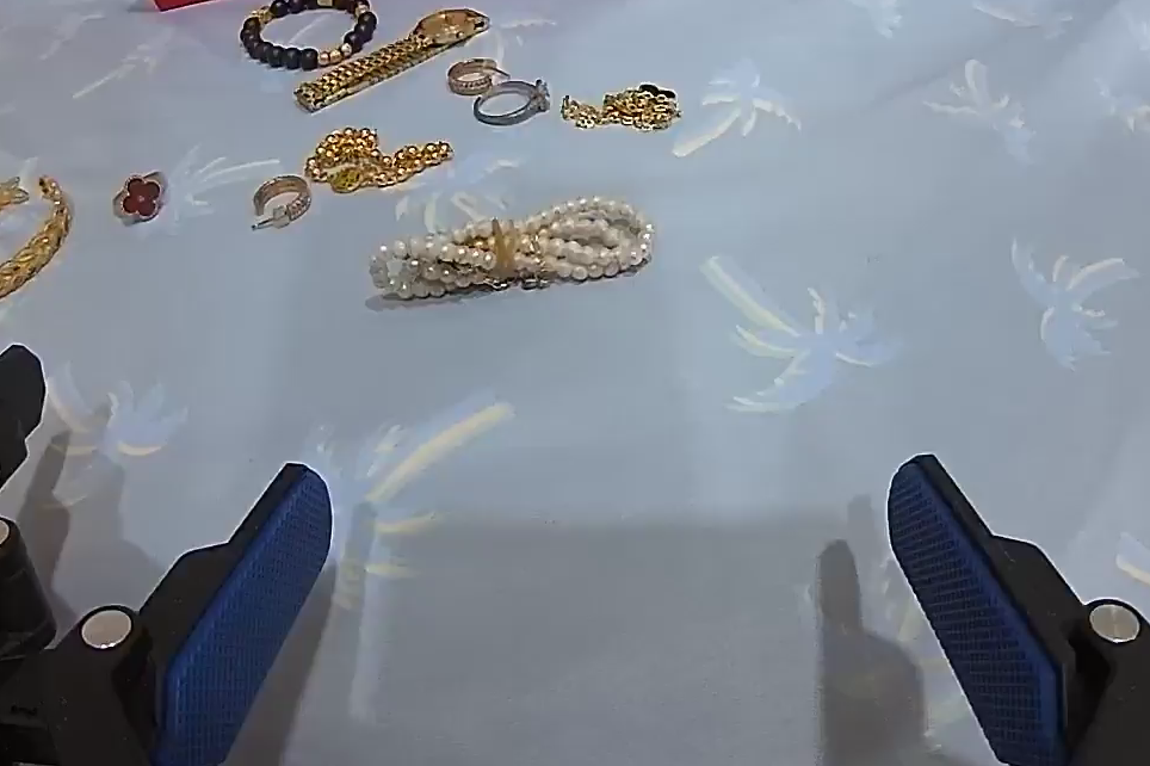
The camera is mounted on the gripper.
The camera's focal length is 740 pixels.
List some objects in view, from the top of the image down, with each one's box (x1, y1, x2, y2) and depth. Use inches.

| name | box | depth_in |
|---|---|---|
| gold chain | [296, 10, 488, 112] | 10.4 |
| ring | [447, 57, 506, 97] | 9.8 |
| gold chain | [561, 84, 680, 131] | 9.1 |
| gold chain | [304, 128, 452, 193] | 8.5 |
| ring | [113, 172, 166, 224] | 8.2 |
| pearl necklace | [369, 197, 654, 298] | 7.3 |

